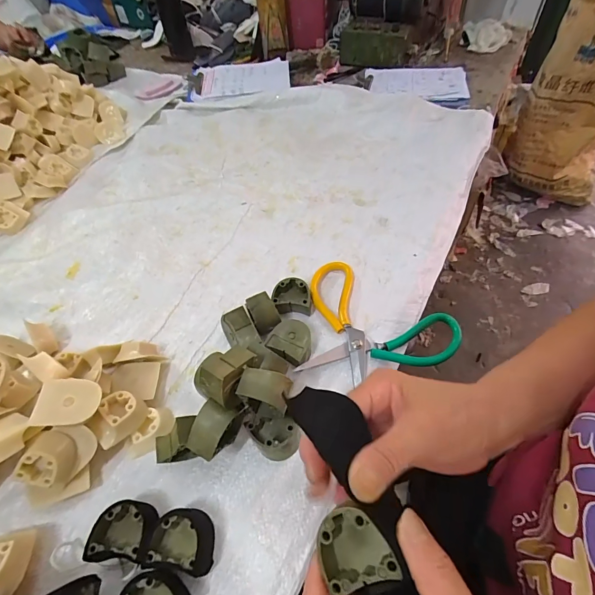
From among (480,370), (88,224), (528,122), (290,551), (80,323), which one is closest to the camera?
(290,551)

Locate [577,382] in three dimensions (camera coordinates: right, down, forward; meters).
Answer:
(0.194, 0.059, 0.251)

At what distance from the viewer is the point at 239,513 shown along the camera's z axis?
12.06 inches

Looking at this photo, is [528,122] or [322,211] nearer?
[322,211]

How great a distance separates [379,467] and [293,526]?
0.14 metres

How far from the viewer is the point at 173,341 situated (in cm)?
41.6

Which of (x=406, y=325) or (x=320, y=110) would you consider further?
(x=320, y=110)

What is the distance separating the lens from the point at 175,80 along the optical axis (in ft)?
2.68

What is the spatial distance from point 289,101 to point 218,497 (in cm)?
68.8

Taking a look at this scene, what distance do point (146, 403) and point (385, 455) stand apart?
0.25 m

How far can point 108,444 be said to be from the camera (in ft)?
1.04

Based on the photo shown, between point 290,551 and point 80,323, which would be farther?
point 80,323

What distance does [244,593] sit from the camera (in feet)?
0.89

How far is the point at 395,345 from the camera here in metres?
0.39

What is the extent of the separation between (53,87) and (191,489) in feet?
2.47

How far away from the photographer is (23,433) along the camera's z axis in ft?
0.94

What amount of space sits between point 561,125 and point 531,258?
0.52 meters

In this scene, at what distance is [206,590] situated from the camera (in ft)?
0.91

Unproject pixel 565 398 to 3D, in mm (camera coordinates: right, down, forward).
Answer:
(183, 69, 247)

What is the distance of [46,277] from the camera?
467mm

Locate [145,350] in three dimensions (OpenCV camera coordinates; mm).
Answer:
(-157, 55, 367)

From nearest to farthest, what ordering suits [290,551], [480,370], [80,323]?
[290,551] → [80,323] → [480,370]

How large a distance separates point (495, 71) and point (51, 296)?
93.0cm
